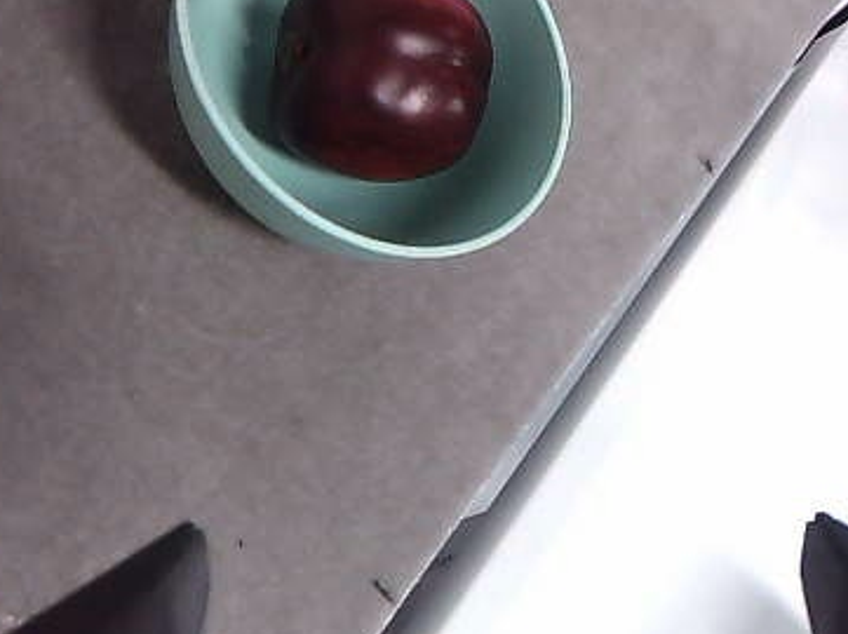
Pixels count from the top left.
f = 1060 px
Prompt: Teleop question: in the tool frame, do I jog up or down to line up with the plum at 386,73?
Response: Up.

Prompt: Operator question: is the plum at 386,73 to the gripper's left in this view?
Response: Yes.

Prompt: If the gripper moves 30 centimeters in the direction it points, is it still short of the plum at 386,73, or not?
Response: No.

